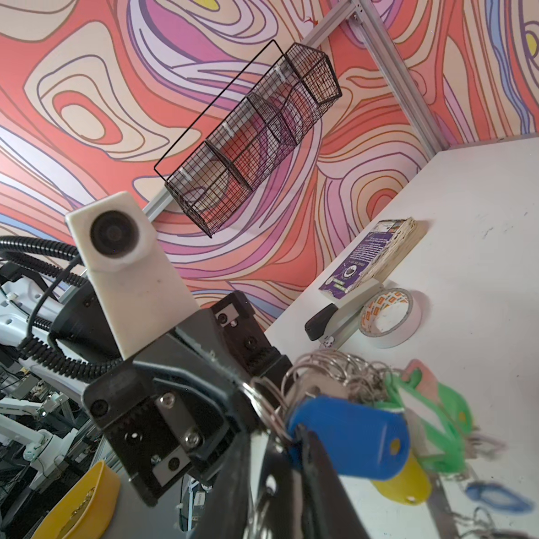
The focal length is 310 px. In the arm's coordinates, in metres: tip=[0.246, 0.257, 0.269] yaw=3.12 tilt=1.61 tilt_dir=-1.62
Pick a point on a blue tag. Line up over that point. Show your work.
Blue tag: pixel (354, 442)
Going straight down, the gripper lands at: (267, 449)
Offset right in the picture ≈ 0.018 m
Offset up in the picture ≈ 0.007 m
Picture right, in the arm's axes = (cos(yaw), sin(yaw)) = (cos(3.12), sin(3.12)) = (-1.000, 0.022)
Picture up, in the arm's axes = (-sin(yaw), cos(yaw)) = (-0.022, -1.000)
Move = offset right * picture right + offset up * picture up = 0.018 * (-1.000, 0.022) + 0.007 * (-0.022, -1.000) = (-0.018, -0.007) m
Goal = tip + move = (0.246, 0.257) + (-0.018, -0.007) = (0.228, 0.250) m
Length of the move = sqrt((-0.018)^2 + (-0.007)^2) = 0.019 m
Lined up before the move (within 0.02 m)? 0.019 < 0.02, so yes
